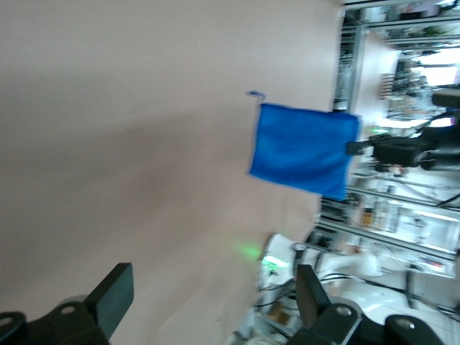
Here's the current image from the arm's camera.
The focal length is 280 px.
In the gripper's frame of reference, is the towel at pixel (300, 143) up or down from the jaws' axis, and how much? It's 9.0cm up.
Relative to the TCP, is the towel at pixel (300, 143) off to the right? yep
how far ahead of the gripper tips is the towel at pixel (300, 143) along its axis Roughly 33.9cm ahead of the tips.
